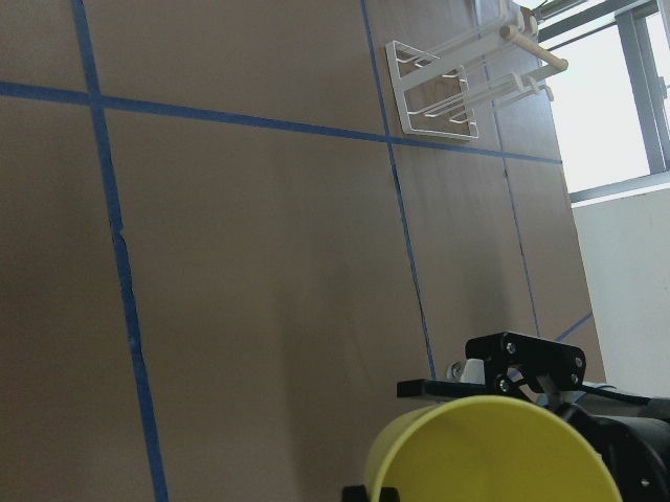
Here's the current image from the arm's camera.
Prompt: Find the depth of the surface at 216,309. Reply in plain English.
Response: The surface at 216,309 sits about 42 cm away.

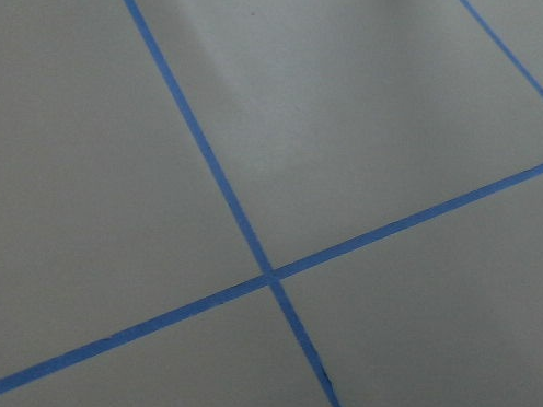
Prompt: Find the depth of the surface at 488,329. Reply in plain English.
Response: The surface at 488,329 sits about 42 cm away.

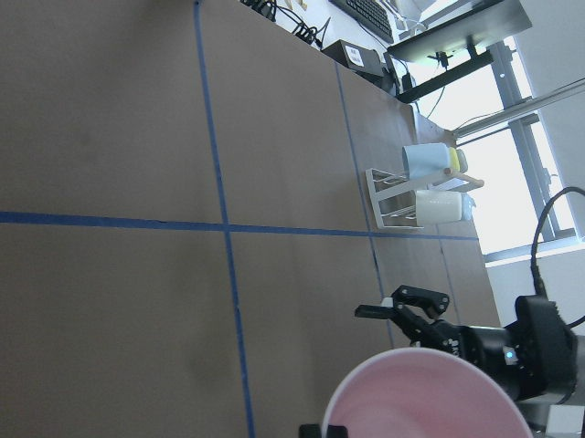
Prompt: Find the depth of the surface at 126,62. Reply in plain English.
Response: The surface at 126,62 sits about 50 cm away.

